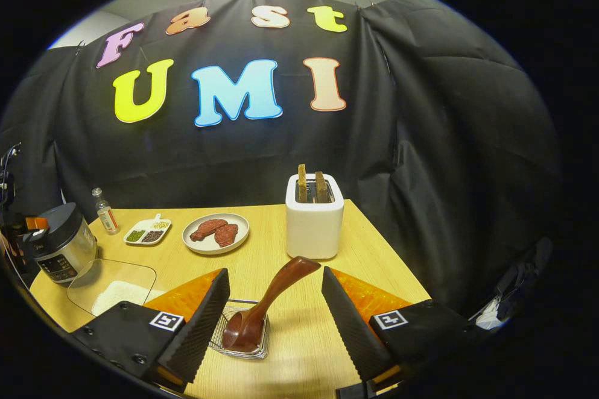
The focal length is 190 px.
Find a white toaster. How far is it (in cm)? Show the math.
Position in the image: (314, 220)
Endpoints: (286, 216), (342, 216)
Apparent size = 342 − 286 = 56 px
Physical size ≈ 11.3 cm
Distance = focal length × physical size ÷ apparent size = 190 × 11.3 ÷ 56 = 38.3 cm
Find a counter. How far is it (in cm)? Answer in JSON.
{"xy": [370, 253], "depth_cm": 40.5}
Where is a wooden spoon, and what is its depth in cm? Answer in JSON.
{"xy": [268, 302], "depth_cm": 18.7}
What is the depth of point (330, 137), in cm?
79.5
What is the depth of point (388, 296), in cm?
8.5
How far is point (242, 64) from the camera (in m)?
0.64
